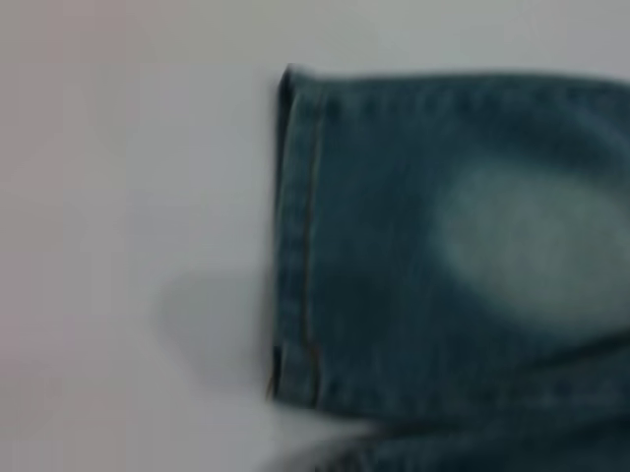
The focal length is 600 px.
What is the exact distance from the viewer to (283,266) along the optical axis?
0.29 metres

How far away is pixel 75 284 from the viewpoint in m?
0.27

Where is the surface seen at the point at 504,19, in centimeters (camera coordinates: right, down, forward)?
(13.4, -15.1, 41.4)

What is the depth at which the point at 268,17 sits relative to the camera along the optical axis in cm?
37.9

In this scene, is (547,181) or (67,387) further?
(547,181)

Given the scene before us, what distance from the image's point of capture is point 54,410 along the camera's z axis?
0.24 meters

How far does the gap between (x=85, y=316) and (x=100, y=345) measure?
1.6cm

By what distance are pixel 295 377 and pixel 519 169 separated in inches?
6.88

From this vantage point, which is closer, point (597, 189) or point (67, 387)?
point (67, 387)

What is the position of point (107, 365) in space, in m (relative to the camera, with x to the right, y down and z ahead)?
(-0.084, 0.053, 0.252)

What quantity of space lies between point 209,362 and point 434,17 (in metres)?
0.28

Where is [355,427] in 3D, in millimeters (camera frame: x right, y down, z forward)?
(20, 80, 257)

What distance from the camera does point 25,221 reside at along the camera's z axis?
280mm

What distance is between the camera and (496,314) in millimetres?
293

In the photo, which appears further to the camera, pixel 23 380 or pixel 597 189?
pixel 597 189

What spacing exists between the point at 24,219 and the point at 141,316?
7.4 cm

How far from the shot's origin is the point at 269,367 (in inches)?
10.32

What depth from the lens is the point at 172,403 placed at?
0.25 meters

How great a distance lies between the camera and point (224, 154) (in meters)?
0.32

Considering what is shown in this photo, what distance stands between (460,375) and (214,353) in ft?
0.37

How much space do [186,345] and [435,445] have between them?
0.377 feet
